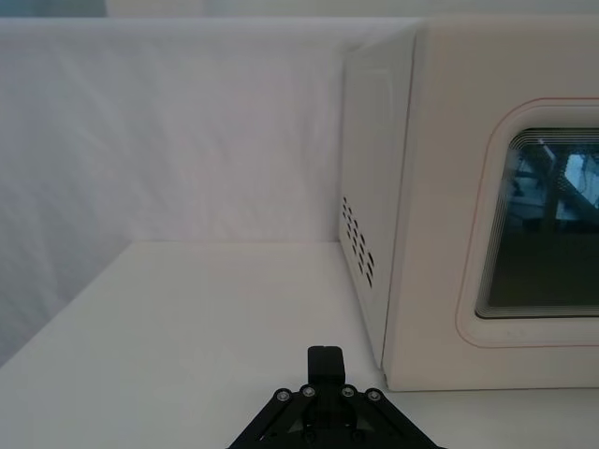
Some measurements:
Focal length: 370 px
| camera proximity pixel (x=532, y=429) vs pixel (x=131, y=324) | pixel (x=532, y=429) |
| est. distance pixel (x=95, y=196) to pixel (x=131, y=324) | 0.234 m |
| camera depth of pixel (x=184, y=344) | 0.338 m |
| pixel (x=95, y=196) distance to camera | 0.509 m |
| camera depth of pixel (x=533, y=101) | 0.181 m |
